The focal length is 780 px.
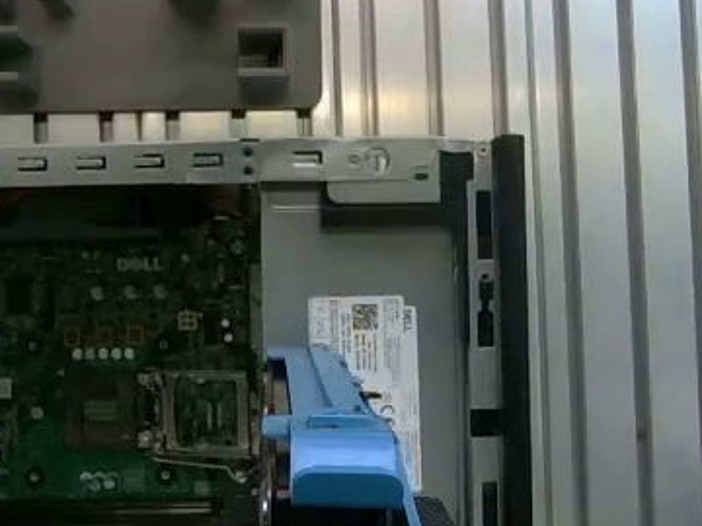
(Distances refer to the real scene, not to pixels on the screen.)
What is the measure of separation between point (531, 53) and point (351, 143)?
0.232 meters

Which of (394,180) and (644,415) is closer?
(394,180)

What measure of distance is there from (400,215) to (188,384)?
7.46 inches

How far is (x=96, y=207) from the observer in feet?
0.971

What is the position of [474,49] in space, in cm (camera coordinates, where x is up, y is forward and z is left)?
(13.1, 47.8, -7.5)

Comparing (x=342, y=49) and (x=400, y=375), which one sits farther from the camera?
(x=342, y=49)

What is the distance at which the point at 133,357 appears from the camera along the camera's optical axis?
43.4cm

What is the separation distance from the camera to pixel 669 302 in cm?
49.1

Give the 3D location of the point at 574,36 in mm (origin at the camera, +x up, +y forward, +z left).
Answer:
(140, 485, -137)

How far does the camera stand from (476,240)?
304mm

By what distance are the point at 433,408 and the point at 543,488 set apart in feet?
0.674

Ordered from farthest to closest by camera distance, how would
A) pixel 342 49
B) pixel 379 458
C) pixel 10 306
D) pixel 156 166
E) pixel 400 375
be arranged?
pixel 342 49
pixel 10 306
pixel 400 375
pixel 156 166
pixel 379 458

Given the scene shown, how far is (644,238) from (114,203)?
1.091ft

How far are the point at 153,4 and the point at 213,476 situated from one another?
0.915 ft

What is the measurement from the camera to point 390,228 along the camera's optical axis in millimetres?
311

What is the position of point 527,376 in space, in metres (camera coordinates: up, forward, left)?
(-0.043, 0.302, -0.066)

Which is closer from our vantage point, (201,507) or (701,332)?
(201,507)

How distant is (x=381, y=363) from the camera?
309mm

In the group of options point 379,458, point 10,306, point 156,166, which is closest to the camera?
point 379,458

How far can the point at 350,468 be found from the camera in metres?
0.127

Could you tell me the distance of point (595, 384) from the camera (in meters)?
0.485

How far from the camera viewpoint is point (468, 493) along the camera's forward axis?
0.308 m

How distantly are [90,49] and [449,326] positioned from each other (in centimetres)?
28.0
